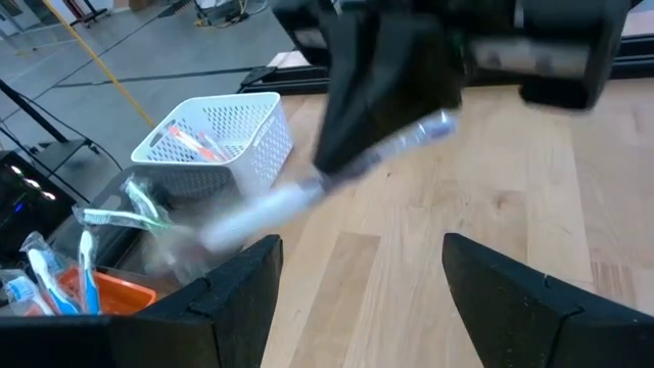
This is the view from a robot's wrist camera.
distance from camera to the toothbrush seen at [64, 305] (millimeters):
334
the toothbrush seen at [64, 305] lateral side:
left
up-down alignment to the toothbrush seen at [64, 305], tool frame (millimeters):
172 down
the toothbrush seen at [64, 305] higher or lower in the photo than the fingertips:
lower
